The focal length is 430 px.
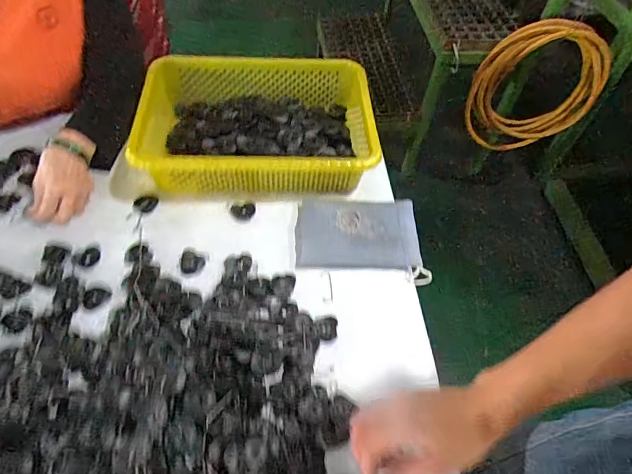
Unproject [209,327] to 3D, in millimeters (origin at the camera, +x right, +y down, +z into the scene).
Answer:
(-128, 110, 521)

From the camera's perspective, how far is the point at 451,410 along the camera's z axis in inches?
13.92

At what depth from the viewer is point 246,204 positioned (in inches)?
25.47

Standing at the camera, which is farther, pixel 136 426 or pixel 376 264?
pixel 376 264

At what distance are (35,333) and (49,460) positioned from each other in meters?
0.154

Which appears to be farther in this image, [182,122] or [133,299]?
[182,122]

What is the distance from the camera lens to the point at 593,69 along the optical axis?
1.204 metres

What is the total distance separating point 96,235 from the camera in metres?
0.595

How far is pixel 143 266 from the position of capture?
0.574 metres

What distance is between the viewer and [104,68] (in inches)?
30.28

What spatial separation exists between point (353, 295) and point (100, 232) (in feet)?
1.178

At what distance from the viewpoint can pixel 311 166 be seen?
1.951 feet

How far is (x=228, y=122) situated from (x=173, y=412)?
0.461 m

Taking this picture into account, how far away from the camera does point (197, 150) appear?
70.4 centimetres

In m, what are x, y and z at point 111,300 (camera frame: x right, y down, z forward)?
(-0.258, 0.080, 0.545)

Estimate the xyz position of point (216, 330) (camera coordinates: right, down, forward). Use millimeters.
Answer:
(-120, 113, 520)

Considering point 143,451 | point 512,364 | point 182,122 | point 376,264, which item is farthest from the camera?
point 182,122

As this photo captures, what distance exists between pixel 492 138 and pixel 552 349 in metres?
1.196

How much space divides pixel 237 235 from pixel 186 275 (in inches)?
3.71

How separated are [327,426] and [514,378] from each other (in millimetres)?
216

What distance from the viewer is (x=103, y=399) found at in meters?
0.468

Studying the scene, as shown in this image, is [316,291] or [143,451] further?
[316,291]

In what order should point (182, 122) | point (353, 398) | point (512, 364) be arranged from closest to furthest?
point (512, 364) < point (353, 398) < point (182, 122)
